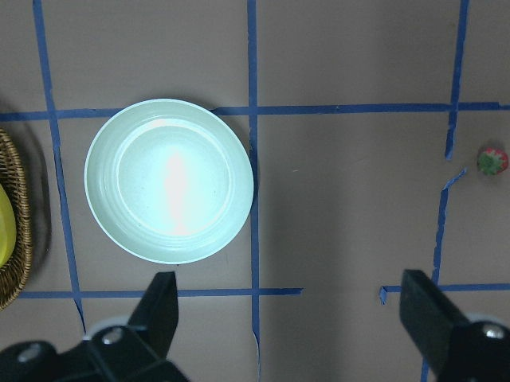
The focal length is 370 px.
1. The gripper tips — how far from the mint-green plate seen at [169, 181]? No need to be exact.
~32 cm.
